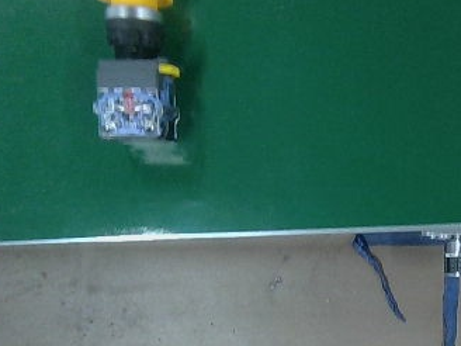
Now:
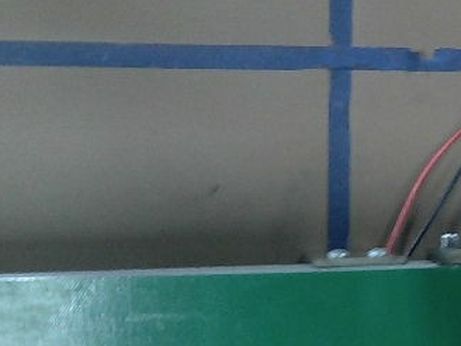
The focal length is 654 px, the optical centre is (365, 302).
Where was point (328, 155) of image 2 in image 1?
out of view
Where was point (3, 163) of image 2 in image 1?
out of view
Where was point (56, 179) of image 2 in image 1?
out of view
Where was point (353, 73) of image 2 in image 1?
out of view
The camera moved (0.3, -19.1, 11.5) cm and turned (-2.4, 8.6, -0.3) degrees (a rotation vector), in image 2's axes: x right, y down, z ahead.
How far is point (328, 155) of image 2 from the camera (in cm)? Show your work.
Same point in image 1: out of view, so can't triangulate
Depth by eye ~ 29.4 cm
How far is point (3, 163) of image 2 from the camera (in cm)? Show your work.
Same point in image 1: out of view, so can't triangulate
Depth by eye ~ 28.1 cm
